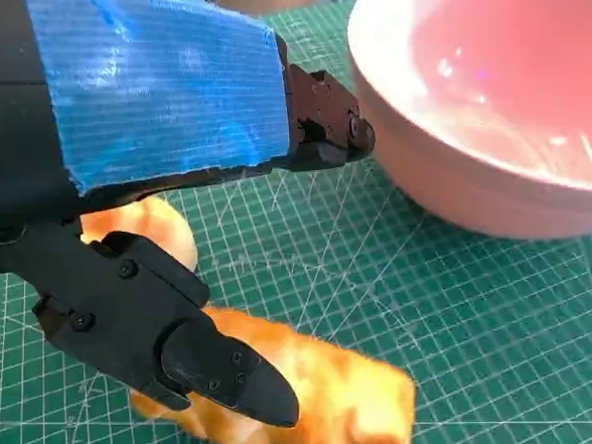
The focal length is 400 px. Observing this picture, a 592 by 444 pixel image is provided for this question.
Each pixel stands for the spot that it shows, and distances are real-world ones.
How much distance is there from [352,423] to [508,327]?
125 mm

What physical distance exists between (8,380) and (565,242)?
318 millimetres

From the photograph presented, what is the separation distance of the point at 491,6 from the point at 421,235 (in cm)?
16.4

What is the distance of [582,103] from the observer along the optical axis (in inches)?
10.03

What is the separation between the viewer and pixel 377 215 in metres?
0.252

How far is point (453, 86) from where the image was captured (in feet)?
0.952

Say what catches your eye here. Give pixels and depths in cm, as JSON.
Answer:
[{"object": "bowl", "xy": [495, 110], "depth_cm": 28.7}, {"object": "bread", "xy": [314, 395], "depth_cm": 12.9}]

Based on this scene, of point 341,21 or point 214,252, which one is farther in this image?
point 341,21

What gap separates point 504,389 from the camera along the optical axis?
19.3 centimetres

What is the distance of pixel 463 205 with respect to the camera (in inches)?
7.28

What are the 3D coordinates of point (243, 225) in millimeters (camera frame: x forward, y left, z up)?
(248, 33, -2)

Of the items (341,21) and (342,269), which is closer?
(342,269)

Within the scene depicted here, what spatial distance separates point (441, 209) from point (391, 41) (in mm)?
131

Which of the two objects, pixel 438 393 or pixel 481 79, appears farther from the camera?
pixel 481 79

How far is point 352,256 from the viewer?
9.26 inches

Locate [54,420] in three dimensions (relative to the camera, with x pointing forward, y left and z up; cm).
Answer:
(18.3, 11.4, -9.4)

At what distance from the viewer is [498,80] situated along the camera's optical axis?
28.2 cm

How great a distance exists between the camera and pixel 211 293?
0.222m
